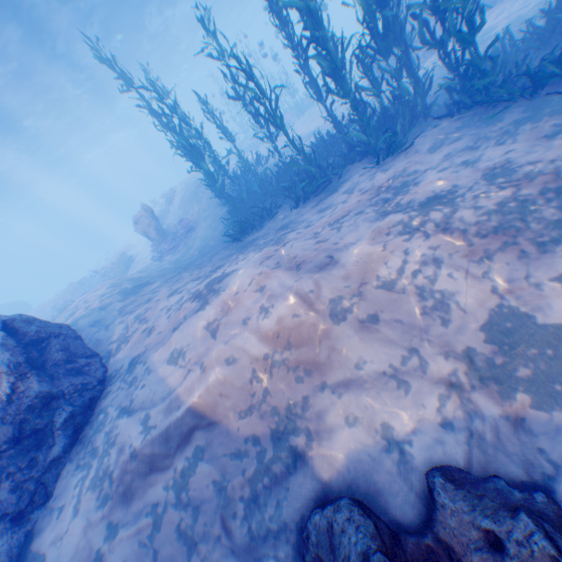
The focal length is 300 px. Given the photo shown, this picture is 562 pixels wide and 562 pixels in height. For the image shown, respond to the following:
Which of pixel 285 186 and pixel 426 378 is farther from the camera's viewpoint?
pixel 285 186

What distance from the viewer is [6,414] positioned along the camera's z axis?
5.02 meters

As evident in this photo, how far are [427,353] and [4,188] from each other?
45.1 meters

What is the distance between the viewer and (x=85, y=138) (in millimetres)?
37922

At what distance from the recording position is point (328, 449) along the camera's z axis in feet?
12.2

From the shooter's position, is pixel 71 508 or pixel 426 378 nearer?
pixel 426 378

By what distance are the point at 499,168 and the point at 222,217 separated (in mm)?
10878

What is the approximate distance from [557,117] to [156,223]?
17.0 metres

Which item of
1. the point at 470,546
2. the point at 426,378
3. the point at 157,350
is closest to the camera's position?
the point at 470,546

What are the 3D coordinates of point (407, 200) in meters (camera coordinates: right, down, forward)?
(2.42, -1.54, 5.69)

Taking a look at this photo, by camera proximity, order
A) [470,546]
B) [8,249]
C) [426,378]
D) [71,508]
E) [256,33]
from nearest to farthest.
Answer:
[470,546] < [426,378] < [71,508] < [256,33] < [8,249]

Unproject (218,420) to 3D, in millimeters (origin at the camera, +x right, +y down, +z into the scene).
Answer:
(-909, 2015, 4304)

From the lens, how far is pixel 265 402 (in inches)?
164

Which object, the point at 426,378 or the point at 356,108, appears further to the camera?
the point at 356,108

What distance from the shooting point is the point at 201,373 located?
4.81 meters

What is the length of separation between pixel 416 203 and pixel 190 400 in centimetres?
510

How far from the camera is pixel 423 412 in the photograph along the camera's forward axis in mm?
3538

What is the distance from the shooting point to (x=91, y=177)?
64.3 metres

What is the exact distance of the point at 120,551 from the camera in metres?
3.85

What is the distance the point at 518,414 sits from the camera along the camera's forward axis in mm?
3152

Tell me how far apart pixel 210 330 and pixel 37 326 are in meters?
4.36

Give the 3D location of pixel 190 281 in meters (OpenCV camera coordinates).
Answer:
(-2.49, 0.01, 8.12)

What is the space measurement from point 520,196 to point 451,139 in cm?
333
